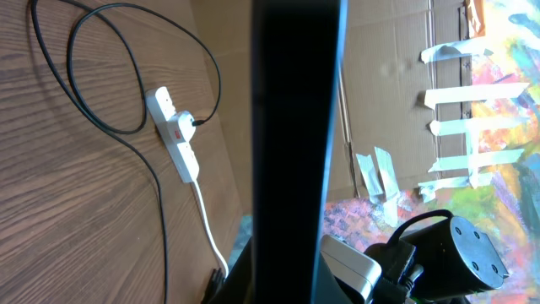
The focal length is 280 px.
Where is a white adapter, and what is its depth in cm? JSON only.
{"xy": [173, 122], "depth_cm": 51.2}
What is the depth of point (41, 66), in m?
0.298
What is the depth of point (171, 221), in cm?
51.4
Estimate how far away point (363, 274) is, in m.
0.176
